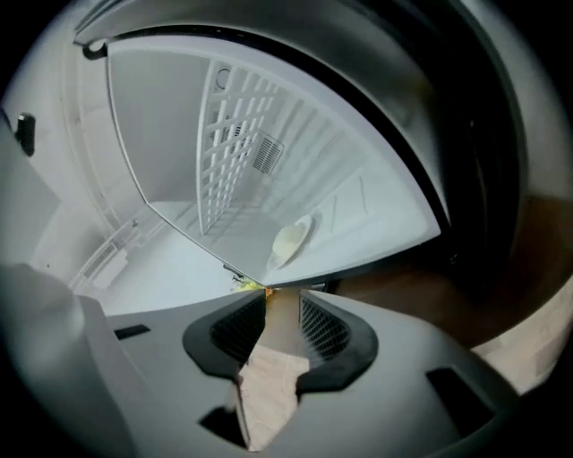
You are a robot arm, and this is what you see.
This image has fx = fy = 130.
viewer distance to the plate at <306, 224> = 291 mm.
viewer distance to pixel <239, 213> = 414 mm.
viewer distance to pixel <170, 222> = 304 mm.
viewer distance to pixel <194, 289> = 3058 mm.
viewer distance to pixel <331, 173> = 278 mm.
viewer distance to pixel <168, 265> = 2934 mm.
